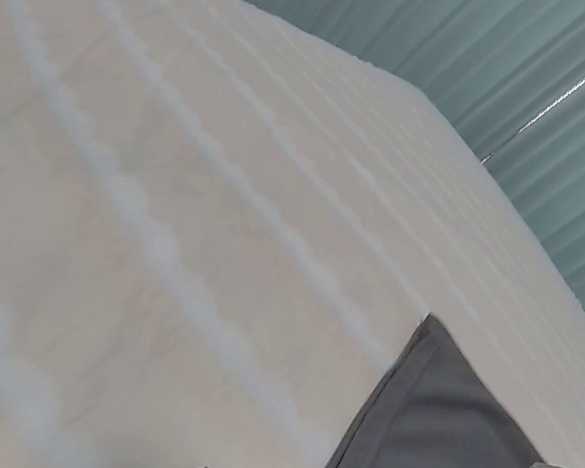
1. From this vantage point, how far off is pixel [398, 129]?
Approximately 57.1 centimeters.
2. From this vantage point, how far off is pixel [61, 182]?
Approximately 15.4 centimeters.
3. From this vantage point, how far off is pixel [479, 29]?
Approximately 123.3 centimeters.
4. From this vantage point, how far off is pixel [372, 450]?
Approximately 14.4 centimeters.
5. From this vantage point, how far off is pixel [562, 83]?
Approximately 107.6 centimeters.
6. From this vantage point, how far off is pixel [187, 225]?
Approximately 18.0 centimeters.
